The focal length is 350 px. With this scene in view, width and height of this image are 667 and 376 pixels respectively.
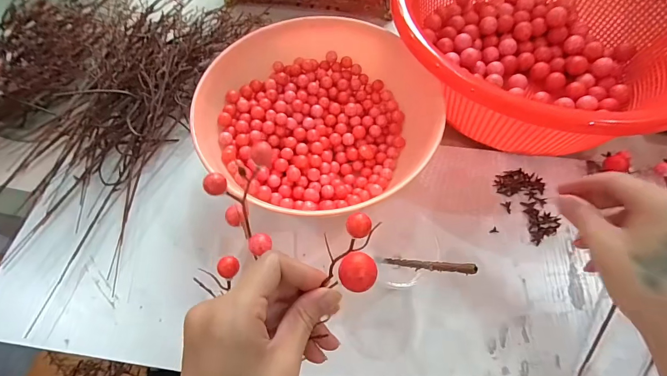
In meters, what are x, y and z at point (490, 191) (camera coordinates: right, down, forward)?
(0.175, 0.004, 0.385)

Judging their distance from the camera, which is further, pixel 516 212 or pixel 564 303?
pixel 516 212

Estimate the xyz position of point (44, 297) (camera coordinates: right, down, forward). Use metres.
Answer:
(-0.278, 0.106, 0.333)

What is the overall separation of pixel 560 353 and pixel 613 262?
0.452 feet

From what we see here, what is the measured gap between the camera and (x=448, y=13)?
1.535 feet

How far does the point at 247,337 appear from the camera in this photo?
16.6 cm

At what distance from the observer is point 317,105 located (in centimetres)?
40.6

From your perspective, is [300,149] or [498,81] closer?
[300,149]

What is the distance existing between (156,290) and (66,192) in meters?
0.160

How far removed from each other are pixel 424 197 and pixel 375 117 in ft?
0.363

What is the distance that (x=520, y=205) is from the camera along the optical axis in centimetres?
37.5

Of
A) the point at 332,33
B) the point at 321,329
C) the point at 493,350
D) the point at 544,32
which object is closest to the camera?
the point at 321,329

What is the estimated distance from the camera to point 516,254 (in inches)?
13.86

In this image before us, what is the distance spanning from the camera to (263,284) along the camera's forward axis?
0.593ft

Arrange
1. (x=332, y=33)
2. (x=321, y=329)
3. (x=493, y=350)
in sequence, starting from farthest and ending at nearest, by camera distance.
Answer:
(x=332, y=33) → (x=493, y=350) → (x=321, y=329)

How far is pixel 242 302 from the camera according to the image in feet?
0.555

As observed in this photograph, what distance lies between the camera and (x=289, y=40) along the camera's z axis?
414mm

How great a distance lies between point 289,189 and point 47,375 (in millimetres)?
533

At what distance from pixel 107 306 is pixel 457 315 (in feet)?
1.107

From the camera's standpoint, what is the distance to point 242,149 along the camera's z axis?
365mm

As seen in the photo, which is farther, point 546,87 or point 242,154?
point 546,87

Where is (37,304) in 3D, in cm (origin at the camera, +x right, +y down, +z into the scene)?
(-28.2, 11.0, 32.9)

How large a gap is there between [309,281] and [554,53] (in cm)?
46.8
